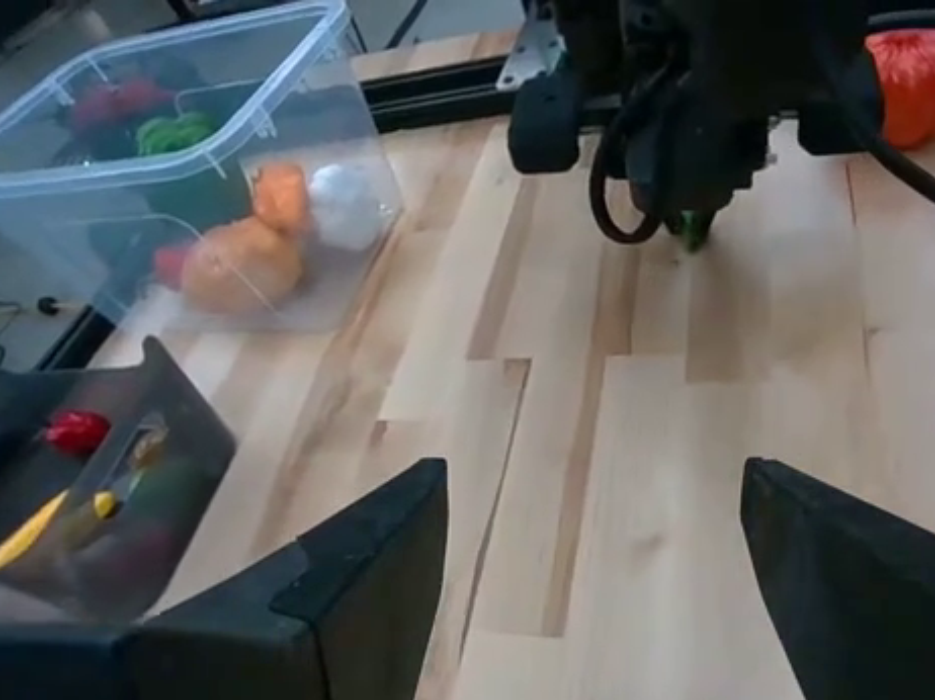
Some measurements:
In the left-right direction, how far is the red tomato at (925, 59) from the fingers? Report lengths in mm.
Approximately 213 millimetres to the right.
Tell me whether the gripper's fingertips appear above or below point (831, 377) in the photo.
The gripper's fingertips appear below point (831, 377) in the photo.
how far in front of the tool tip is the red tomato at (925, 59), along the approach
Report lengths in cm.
Approximately 31.8 centimetres.
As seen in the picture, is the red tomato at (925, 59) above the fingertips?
Yes.
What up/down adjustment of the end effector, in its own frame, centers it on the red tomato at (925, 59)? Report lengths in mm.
Shift 96 millimetres up.
